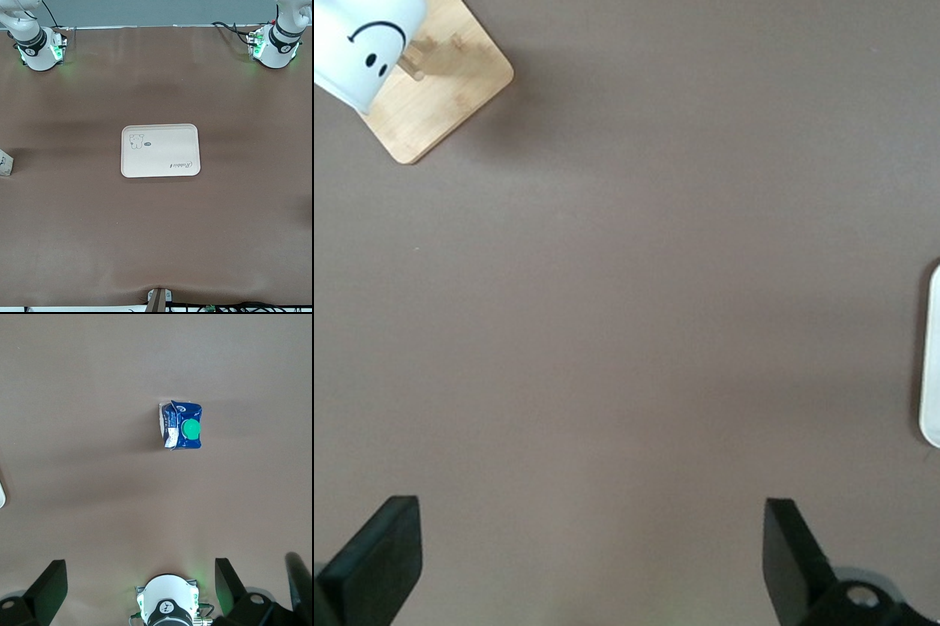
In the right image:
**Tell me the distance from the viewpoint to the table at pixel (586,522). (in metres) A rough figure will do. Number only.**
0.69

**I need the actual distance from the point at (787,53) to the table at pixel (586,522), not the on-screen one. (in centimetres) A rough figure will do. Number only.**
57

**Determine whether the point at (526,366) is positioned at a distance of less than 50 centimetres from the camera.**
no

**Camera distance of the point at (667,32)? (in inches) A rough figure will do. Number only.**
24

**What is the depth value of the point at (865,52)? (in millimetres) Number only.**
603

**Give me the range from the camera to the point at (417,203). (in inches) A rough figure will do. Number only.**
25

